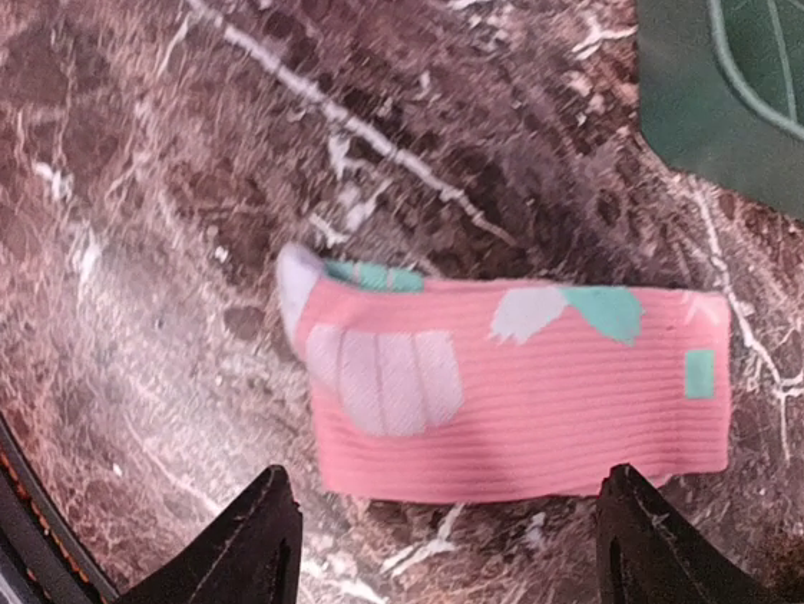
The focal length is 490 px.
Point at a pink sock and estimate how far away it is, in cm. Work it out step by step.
Location: (460, 390)
Edges: (486, 499), (511, 280)
Size in pixels = sqrt((511 - 486)^2 + (499 - 280)^2) = 220 px
True size ≈ 8.7 cm
Distance from the camera = focal length * true size / size in pixels = 490 * 8.7 / 220 = 19.4 cm
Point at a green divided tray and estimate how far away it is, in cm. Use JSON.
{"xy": [778, 40], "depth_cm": 19.7}
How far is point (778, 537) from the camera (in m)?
0.224
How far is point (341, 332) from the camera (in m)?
0.170
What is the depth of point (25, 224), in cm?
17.1
